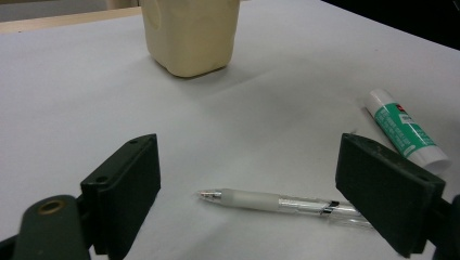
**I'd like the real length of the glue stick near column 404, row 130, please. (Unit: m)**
about 0.096m

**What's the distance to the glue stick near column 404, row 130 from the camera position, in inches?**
about 8.3in

